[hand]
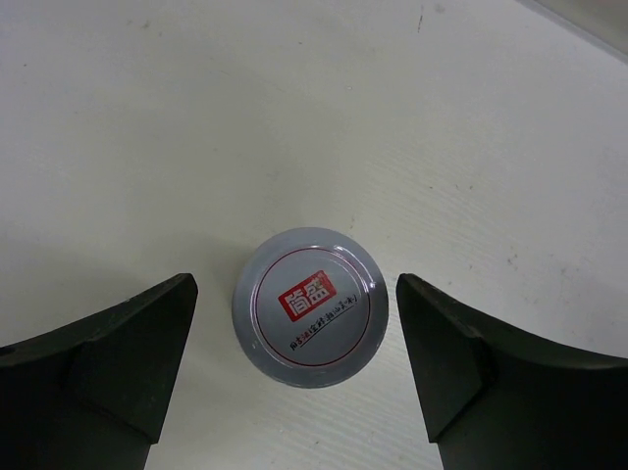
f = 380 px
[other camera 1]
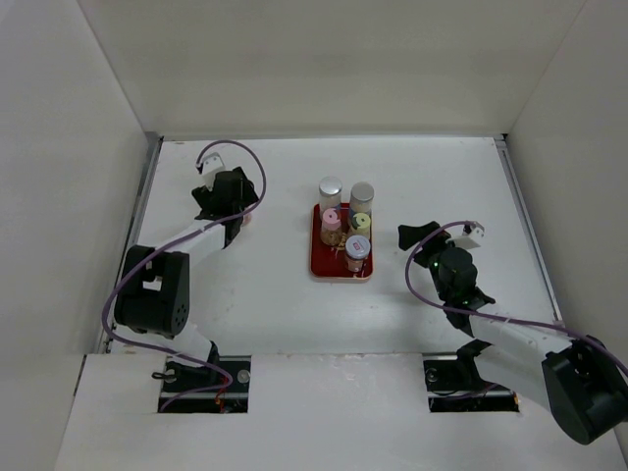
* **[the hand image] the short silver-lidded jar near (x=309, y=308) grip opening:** 60 millimetres.
